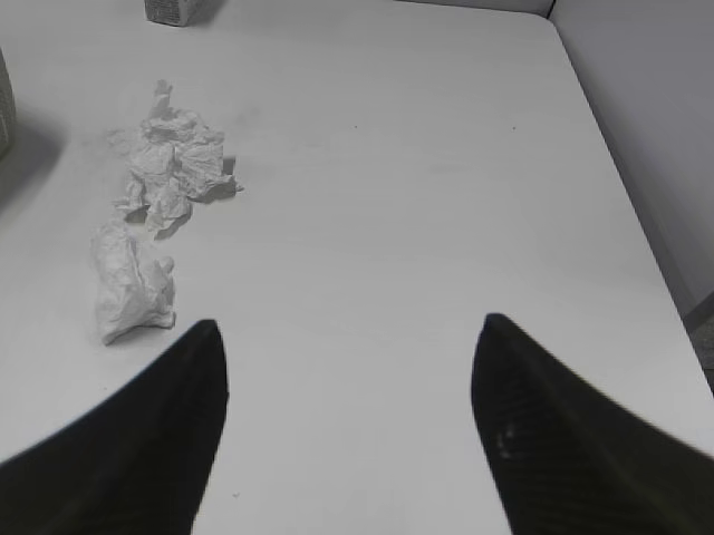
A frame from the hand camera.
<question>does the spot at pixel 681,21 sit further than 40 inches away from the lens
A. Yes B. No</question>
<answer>B</answer>
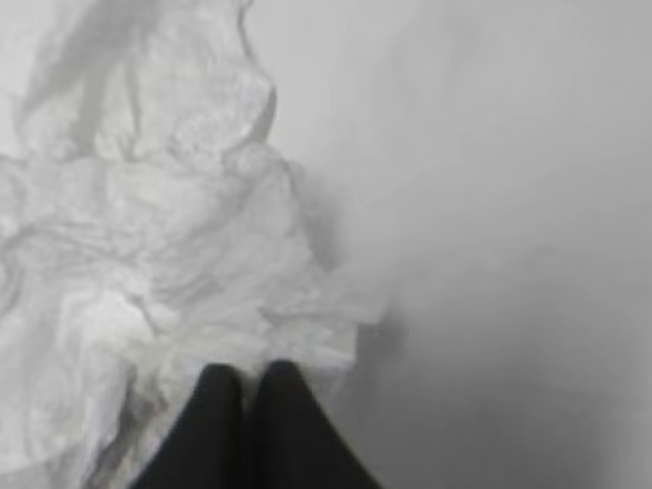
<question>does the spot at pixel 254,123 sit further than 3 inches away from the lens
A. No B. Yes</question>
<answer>B</answer>
